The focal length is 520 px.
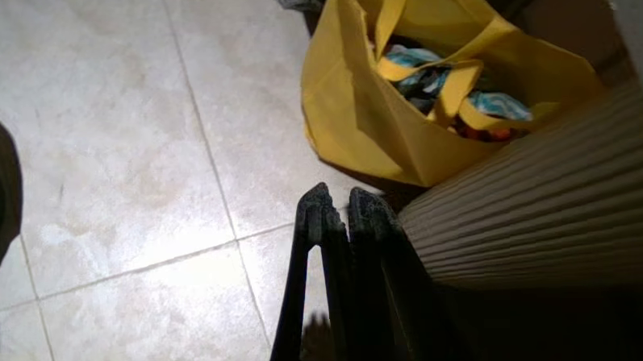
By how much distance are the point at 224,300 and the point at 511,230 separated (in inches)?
18.39

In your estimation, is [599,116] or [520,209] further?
[520,209]

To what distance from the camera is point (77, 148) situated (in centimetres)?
79.5

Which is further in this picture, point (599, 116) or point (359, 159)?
point (359, 159)

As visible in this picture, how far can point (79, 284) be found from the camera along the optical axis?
75.1cm

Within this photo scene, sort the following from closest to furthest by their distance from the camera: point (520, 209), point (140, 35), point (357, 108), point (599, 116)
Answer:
point (599, 116)
point (520, 209)
point (357, 108)
point (140, 35)

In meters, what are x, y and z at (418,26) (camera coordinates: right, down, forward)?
(0.115, -0.183, 0.643)

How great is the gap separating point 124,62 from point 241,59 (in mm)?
185

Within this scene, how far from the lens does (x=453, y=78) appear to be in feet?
1.906

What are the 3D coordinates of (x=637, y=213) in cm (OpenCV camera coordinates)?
(19.2, 2.1, 32.0)

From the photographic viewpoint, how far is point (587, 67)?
54.6cm

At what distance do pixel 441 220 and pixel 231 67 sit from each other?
0.446 m

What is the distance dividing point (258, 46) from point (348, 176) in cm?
26.1

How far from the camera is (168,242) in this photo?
2.566 ft

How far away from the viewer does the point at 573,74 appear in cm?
57.9

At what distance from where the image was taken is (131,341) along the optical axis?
0.741 m

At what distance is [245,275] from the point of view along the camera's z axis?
2.577ft

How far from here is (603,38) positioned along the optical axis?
2.543ft

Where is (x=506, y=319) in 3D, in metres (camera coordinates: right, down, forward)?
(0.294, 0.223, 0.822)

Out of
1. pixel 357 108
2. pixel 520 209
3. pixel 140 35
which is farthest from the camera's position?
pixel 140 35

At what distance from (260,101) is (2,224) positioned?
1.425ft

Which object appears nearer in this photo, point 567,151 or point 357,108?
point 567,151

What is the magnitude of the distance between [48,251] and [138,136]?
0.719ft
